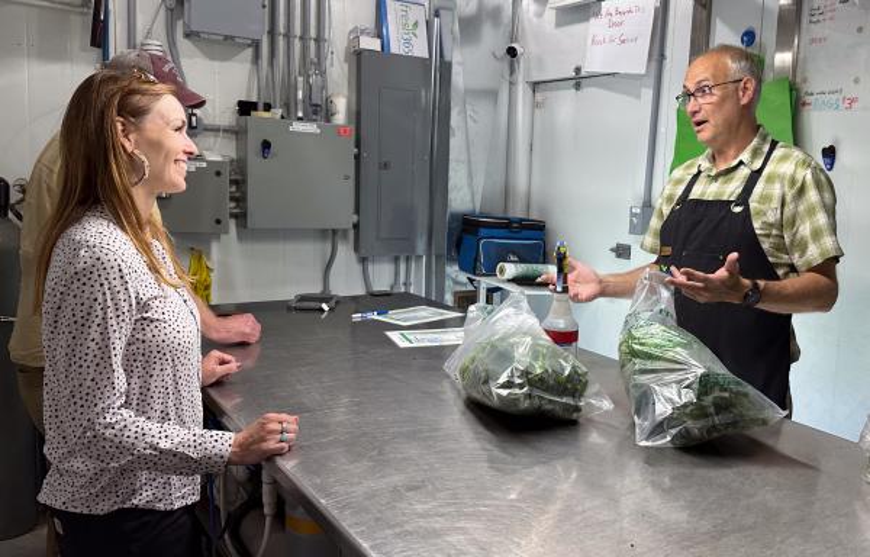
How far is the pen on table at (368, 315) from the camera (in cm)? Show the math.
Edges: (351, 317), (389, 312)
Actual size ~ 12.6 cm
Size in the image = sqrt((389 - 351)**2 + (317 - 312)**2) = 38 px
Focal length ~ 690 px
Depth = focal length * actual size / size in the image = 690 * 12.6 / 38 = 228.8 cm
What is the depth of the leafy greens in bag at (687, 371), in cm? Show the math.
Edges: (639, 279), (767, 425)
Actual size ~ 32.5 cm
Size in the image = sqrt((767 - 639)**2 + (425 - 279)**2) = 194 px
Depth = focal length * actual size / size in the image = 690 * 32.5 / 194 = 115.6 cm
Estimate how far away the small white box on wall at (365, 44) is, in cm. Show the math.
Edges: (350, 42), (380, 43)
Actual size ~ 14.8 cm
Size in the image = sqrt((380 - 350)**2 + (43 - 42)**2) = 30 px
Depth = focal length * actual size / size in the image = 690 * 14.8 / 30 = 340.4 cm
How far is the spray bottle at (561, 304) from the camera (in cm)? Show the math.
Edges: (559, 242), (576, 355)
Actual size ~ 26.0 cm
Size in the image = sqrt((576 - 559)**2 + (355 - 242)**2) = 114 px
Depth = focal length * actual size / size in the image = 690 * 26.0 / 114 = 157.4 cm
